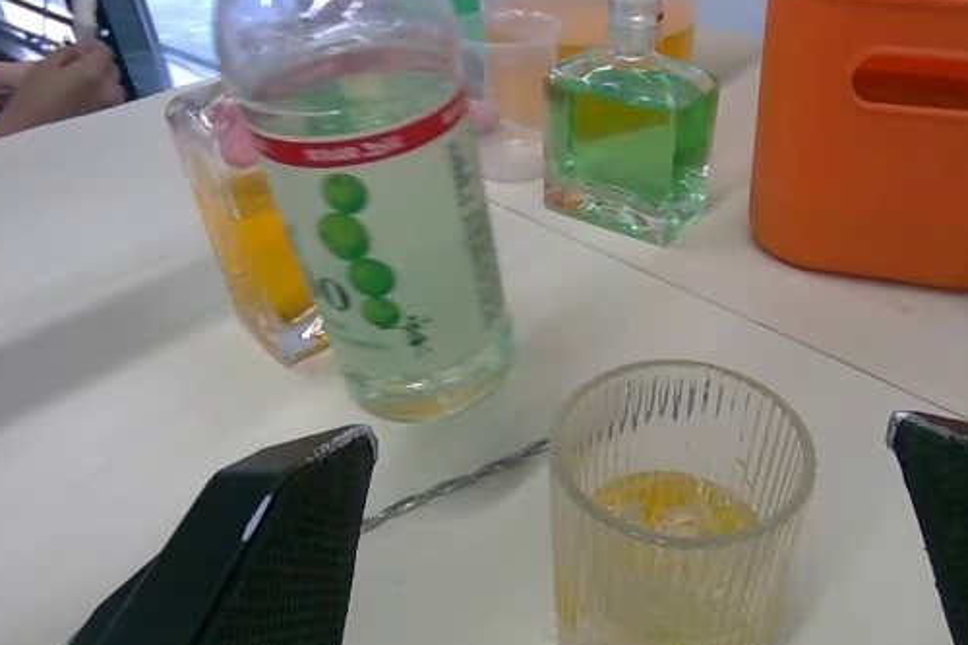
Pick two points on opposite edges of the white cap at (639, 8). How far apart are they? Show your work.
Physical span ≈ 2.8 cm
Edge pixels: (610, 8), (663, 8)
Span in the image = 663 - 610 = 53 px
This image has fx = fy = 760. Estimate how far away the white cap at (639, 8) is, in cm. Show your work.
Depth = focal length × physical span / span in the image = 760 × 2.8 / 53 = 40.2 cm
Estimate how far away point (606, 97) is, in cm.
41.5
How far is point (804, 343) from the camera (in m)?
0.376
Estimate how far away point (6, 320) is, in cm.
39.5
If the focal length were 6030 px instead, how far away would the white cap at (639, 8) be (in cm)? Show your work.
Depth = focal length × physical span / span in the image = 6030 × 2.8 / 53 = 318.6 cm
